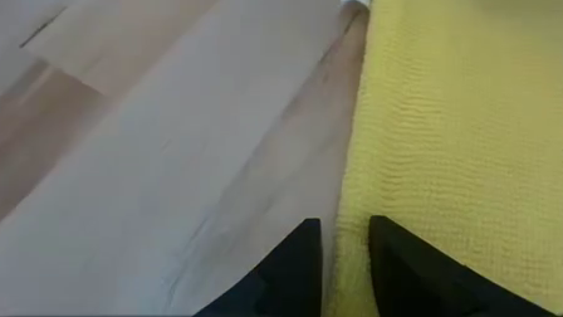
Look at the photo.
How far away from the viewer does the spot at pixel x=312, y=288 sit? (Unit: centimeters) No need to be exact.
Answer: 8 cm
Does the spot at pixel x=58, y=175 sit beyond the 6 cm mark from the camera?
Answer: Yep
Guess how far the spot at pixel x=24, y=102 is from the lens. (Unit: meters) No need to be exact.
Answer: 0.12 m
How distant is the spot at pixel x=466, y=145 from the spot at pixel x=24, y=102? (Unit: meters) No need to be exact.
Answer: 0.13 m
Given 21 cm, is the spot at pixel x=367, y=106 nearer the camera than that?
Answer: Yep
